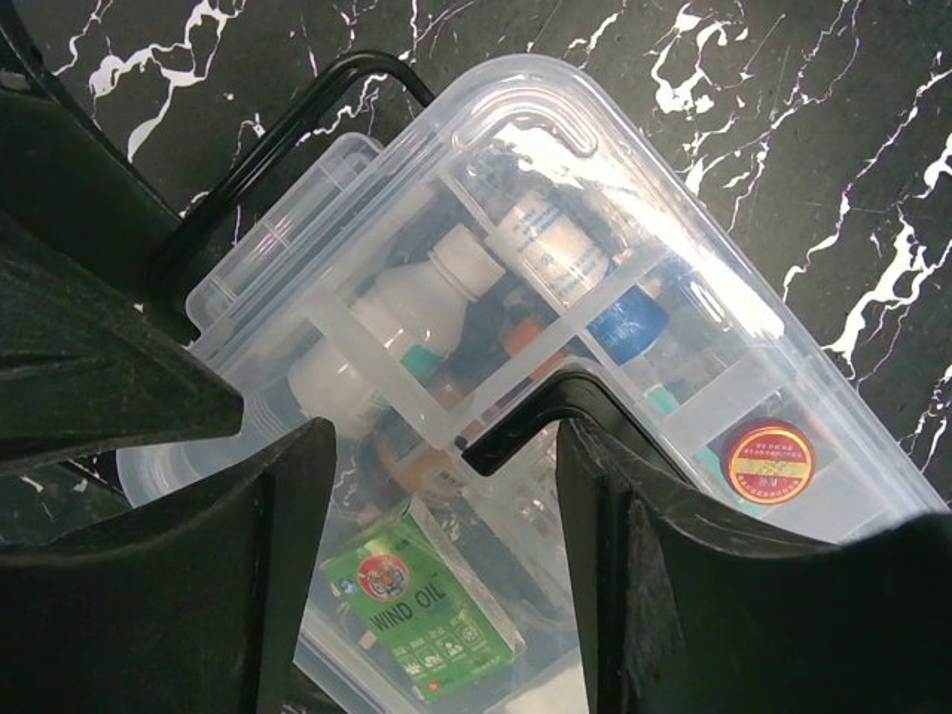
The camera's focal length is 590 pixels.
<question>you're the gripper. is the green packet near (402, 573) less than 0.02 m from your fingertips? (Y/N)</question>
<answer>N</answer>
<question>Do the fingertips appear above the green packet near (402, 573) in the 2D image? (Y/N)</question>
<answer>Y</answer>
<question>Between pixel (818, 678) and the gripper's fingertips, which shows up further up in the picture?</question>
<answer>the gripper's fingertips</answer>
